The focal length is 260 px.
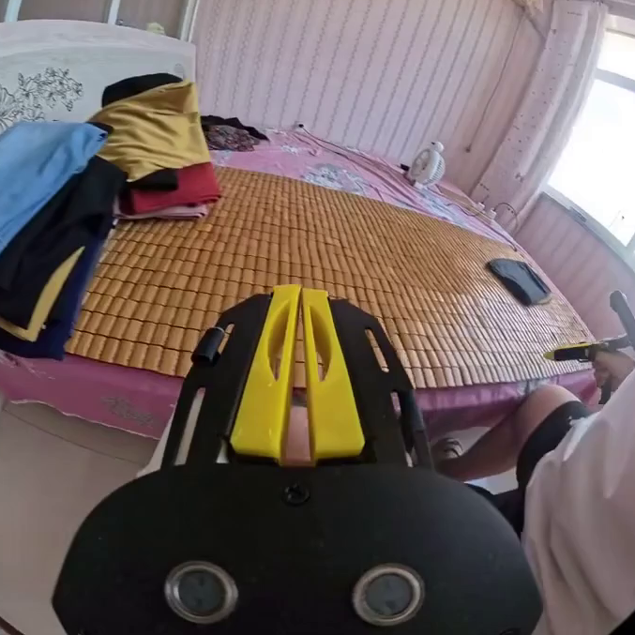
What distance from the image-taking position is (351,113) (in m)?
1.826

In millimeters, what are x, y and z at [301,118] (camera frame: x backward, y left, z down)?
(-1826, 121, -1670)

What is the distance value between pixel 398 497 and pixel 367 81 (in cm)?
255.9

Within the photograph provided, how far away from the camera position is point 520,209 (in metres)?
1.918

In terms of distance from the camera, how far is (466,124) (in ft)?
6.236

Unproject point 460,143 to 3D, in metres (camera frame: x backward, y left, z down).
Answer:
(-2.054, -1.469, -1.695)

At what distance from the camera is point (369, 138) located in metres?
2.016

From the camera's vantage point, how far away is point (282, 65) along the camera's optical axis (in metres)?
1.459

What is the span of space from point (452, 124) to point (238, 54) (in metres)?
2.035

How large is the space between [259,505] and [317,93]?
2.478 m

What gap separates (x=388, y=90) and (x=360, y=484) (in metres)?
2.616

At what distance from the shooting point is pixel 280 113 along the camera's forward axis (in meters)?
1.774

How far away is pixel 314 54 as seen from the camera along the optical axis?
55.82 inches

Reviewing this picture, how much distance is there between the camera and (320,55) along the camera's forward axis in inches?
56.13
